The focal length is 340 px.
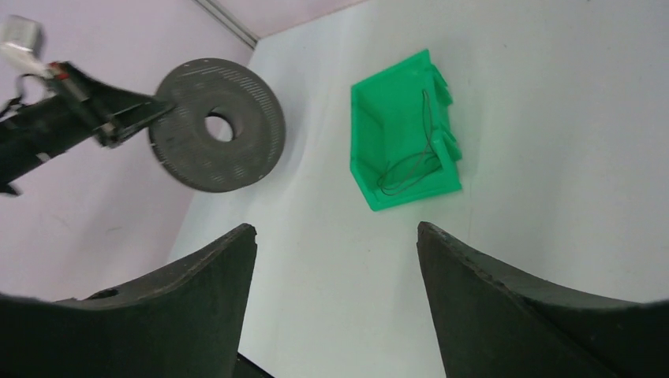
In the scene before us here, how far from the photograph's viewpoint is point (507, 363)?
0.235ft

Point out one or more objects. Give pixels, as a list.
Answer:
- wire [409, 162]

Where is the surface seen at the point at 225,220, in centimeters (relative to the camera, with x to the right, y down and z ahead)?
(-23.6, 6.2, 71.4)

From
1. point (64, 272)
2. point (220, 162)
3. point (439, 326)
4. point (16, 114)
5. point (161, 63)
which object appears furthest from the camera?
point (161, 63)

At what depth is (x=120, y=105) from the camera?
16.49 inches

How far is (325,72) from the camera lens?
0.677m

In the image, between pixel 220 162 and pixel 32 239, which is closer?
pixel 220 162

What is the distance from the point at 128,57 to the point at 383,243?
28.17 inches

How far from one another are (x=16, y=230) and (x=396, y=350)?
0.729m

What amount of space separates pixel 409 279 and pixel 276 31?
0.768m

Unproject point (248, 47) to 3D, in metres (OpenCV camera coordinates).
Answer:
(-0.259, -0.415, 0.980)

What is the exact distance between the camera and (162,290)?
7.5cm

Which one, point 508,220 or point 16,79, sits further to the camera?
point 16,79

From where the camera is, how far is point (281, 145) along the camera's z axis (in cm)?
57.2

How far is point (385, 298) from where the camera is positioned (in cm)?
42.3

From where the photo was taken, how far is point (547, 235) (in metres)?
0.340

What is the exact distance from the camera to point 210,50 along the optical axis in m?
0.898

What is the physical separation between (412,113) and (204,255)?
448 millimetres
